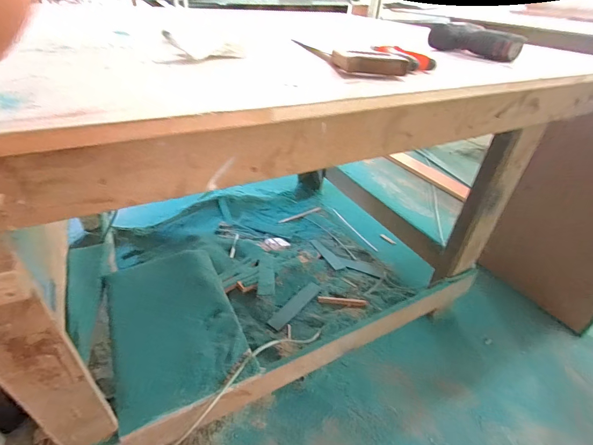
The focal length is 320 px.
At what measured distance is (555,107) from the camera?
69.5 cm

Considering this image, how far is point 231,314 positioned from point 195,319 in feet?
0.304

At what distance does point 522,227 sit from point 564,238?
19.0cm

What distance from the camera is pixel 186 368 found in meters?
0.714

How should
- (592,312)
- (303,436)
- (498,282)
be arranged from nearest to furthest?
(303,436), (592,312), (498,282)

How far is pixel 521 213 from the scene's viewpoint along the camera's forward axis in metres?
1.314

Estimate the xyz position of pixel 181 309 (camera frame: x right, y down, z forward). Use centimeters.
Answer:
(-30.1, 22.9, 84.4)

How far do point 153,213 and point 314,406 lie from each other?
1.072 m

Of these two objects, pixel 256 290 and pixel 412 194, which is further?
pixel 412 194

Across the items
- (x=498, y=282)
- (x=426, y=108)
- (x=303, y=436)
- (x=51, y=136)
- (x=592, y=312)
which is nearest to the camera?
(x=51, y=136)

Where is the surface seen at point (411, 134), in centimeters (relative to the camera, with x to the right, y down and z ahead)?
(18.6, -14.4, 52.4)

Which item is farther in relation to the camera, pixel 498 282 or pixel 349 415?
pixel 498 282

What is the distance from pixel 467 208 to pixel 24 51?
3.339 feet

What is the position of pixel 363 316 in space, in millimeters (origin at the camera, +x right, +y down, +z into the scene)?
(229, 323, 1103)

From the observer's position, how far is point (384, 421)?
844mm

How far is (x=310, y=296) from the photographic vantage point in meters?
1.165

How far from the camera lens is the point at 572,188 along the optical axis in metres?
1.070

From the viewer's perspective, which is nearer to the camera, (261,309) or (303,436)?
(303,436)

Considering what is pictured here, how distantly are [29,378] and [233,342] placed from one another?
0.391m

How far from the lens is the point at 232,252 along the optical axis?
1227 millimetres

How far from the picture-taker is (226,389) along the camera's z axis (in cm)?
68.9

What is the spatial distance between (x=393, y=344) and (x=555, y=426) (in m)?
0.453

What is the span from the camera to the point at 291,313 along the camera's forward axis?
1.094m
